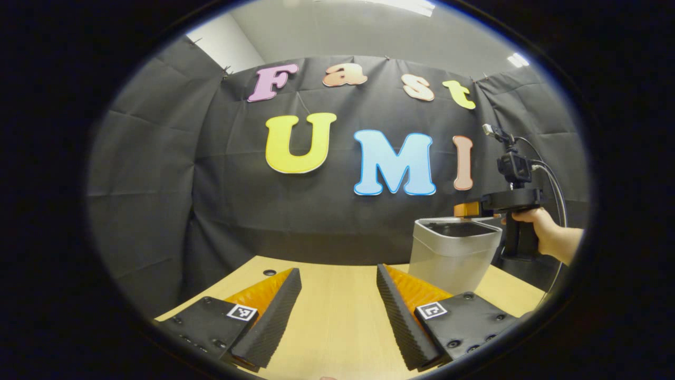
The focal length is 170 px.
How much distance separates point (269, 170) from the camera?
74.5cm

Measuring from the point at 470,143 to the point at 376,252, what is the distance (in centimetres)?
86.3

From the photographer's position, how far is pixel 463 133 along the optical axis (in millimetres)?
724

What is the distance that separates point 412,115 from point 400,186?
0.442 metres

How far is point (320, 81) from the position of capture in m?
0.737

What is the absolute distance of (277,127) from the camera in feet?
2.381

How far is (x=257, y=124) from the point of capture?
29.52 inches

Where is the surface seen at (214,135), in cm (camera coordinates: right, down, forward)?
(-71.9, -40.6, 74.0)

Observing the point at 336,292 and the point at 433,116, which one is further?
the point at 433,116

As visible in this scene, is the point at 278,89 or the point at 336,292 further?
the point at 278,89

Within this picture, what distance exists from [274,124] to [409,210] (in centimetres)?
79.8

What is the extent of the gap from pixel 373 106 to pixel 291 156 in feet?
1.627

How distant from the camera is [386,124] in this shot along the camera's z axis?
73.5 centimetres

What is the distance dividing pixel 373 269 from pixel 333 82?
3.617 ft

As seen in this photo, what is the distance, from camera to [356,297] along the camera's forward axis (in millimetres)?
473

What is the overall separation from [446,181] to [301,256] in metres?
0.838

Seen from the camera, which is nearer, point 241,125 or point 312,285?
point 312,285

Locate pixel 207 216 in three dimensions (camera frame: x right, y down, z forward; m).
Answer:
(-0.740, 0.132, 0.755)

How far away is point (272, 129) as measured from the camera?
2.380ft

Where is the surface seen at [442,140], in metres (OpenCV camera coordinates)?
(0.561, -0.335, 0.726)

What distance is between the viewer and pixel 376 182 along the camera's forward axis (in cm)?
73.0
